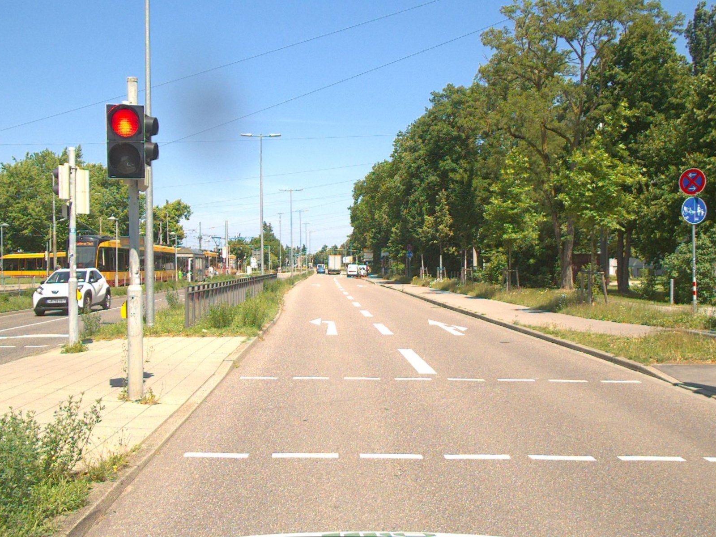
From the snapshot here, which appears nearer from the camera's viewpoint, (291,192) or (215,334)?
(215,334)

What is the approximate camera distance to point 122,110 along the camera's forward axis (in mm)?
7348

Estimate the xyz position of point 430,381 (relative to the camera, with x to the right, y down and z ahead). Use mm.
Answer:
(956, 1424, 9623)

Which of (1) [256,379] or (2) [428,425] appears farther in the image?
(1) [256,379]

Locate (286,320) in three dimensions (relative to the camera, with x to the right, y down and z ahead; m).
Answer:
(-2.02, 1.38, 20.22)

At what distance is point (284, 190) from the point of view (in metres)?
71.1

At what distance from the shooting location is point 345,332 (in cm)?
1647

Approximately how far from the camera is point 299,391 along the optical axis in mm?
8690

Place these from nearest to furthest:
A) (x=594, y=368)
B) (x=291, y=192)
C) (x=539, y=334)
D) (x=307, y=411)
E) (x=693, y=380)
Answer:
1. (x=307, y=411)
2. (x=693, y=380)
3. (x=594, y=368)
4. (x=539, y=334)
5. (x=291, y=192)

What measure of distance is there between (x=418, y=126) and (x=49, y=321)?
4583 centimetres

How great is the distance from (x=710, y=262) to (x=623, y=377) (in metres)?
19.1

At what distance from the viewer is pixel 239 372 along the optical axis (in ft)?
33.7

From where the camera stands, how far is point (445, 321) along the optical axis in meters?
20.5

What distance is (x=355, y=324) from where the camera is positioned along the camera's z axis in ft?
62.6

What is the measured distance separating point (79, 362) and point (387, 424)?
18.6 feet

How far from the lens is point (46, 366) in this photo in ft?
34.0

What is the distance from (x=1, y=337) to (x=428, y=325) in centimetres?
1038

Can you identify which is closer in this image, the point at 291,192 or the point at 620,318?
the point at 620,318

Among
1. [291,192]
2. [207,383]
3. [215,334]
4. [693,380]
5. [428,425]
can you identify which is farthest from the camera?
[291,192]

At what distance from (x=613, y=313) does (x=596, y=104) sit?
807 inches

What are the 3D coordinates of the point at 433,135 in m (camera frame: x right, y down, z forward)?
(6.08, -10.28, 58.61)

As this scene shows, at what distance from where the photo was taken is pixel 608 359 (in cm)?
1211

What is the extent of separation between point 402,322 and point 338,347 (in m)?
6.68
